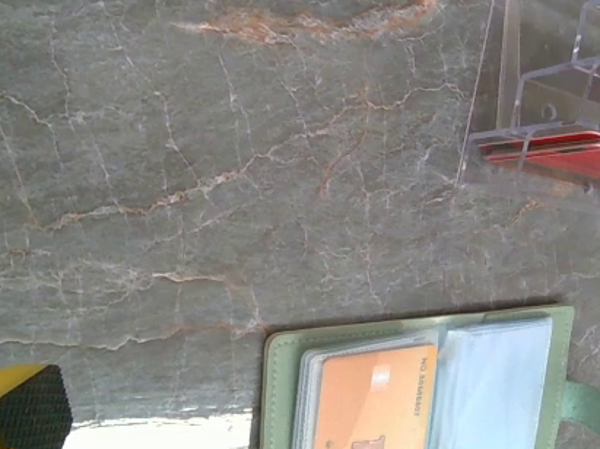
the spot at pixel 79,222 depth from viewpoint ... 17.4 cm
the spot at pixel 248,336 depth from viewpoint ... 20.7 cm
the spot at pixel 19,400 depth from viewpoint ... 8.6 cm
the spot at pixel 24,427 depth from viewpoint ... 8.7 cm
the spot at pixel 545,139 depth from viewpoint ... 20.1 cm
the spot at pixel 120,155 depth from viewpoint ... 17.5 cm
